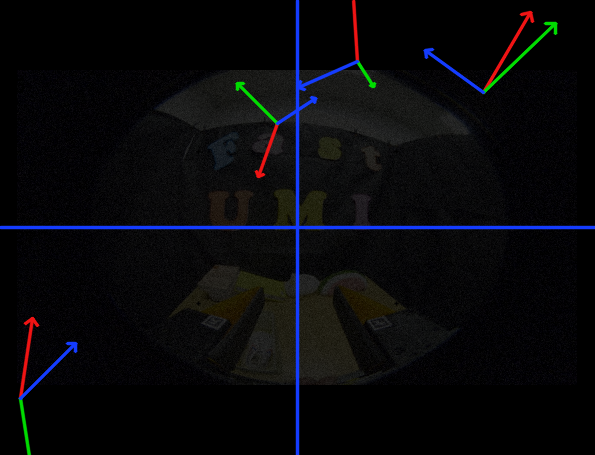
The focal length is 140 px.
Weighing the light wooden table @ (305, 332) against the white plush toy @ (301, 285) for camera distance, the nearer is the light wooden table.
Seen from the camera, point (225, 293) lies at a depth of 50.3 centimetres.
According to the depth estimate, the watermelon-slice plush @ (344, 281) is 68.2 centimetres from the camera.
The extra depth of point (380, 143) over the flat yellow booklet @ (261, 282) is 25.0 centimetres.
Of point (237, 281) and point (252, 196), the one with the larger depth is point (252, 196).
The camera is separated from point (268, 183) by 85.4 centimetres.
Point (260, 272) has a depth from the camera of 90.1 centimetres.
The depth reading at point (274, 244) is 90.2 centimetres.
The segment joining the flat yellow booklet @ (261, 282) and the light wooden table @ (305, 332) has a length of 37.0 centimetres.
